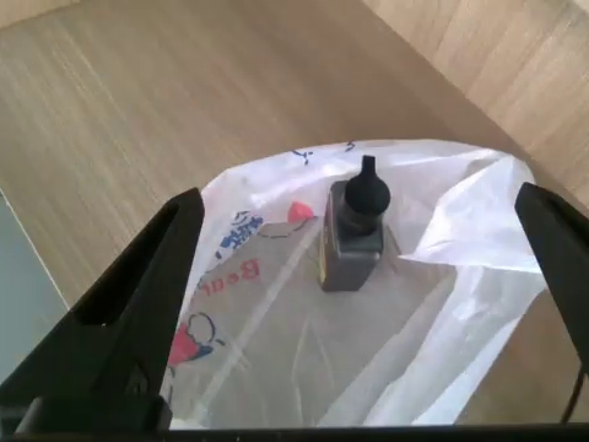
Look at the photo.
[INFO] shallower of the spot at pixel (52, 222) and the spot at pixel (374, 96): The spot at pixel (52, 222)
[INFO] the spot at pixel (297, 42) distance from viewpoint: 45 cm
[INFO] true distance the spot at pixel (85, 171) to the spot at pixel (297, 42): 26 cm
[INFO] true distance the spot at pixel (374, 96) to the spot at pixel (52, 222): 33 cm
